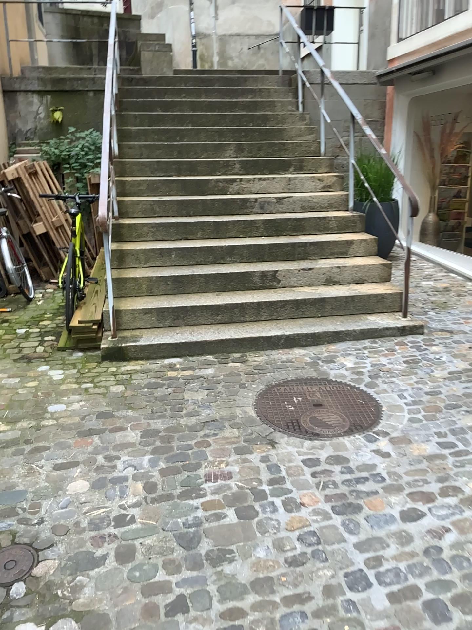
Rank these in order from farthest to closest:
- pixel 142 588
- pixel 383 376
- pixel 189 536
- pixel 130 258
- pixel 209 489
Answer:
pixel 130 258
pixel 383 376
pixel 209 489
pixel 189 536
pixel 142 588

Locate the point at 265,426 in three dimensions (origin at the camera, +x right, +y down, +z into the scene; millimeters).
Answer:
(165, 635, 2828)

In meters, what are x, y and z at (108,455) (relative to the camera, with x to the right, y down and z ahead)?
(-0.62, 0.71, 2.54)

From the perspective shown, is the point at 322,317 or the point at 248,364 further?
the point at 322,317

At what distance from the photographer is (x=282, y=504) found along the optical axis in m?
2.20

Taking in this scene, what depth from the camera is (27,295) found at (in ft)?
15.3

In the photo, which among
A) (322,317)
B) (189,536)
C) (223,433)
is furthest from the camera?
(322,317)

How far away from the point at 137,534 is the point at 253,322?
82.9 inches

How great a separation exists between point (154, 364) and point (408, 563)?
6.87ft

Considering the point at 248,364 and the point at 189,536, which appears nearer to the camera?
the point at 189,536

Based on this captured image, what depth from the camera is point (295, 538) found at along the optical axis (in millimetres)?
2018

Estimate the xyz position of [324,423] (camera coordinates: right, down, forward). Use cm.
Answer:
(48, 62, 283)

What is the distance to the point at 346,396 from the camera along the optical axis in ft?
10.2

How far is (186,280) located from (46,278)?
1383 mm

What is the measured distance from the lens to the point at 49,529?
208 cm

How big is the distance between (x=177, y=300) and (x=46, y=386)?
1.24 m

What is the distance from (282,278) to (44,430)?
7.68 feet

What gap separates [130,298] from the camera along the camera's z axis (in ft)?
13.5

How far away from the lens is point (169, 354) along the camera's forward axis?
12.0 feet

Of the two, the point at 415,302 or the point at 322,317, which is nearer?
the point at 322,317

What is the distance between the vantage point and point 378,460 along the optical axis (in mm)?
2477

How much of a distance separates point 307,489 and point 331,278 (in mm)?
2445

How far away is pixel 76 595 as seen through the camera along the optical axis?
1797 mm
